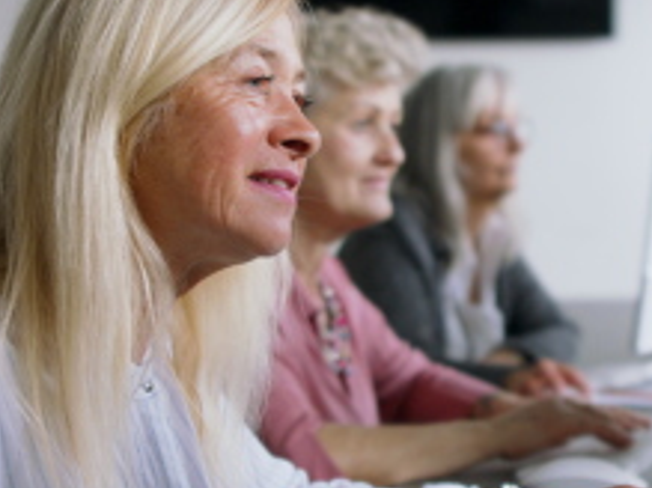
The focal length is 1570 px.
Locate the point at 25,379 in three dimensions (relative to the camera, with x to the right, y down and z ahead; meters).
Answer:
(-0.19, 0.09, 1.03)

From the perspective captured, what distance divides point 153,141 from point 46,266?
13 cm

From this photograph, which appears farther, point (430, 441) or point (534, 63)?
point (534, 63)

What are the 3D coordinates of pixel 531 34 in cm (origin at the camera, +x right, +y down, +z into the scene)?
(75, -77, 572)

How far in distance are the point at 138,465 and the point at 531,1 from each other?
4.76 meters

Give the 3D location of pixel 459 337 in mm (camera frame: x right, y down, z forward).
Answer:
(291, 204, 3399)

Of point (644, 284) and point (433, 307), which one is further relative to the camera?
point (433, 307)

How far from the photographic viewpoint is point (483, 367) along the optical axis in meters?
2.85

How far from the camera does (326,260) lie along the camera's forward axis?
2.32m

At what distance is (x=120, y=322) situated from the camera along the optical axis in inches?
42.7

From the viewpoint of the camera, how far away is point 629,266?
577 centimetres

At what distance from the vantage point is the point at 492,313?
3.49m

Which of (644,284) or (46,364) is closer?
(46,364)

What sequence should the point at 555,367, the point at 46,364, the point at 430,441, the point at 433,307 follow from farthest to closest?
the point at 433,307, the point at 555,367, the point at 430,441, the point at 46,364

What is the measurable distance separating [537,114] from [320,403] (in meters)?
3.80

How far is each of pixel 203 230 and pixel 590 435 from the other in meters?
0.93

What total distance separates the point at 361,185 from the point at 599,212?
3.57 m

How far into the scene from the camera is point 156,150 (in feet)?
3.80

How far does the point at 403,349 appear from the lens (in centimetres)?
253

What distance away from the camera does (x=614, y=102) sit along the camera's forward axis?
5724mm

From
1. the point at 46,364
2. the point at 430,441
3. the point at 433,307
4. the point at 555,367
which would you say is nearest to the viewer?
the point at 46,364

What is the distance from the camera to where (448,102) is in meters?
3.35

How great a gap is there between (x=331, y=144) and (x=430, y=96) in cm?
108
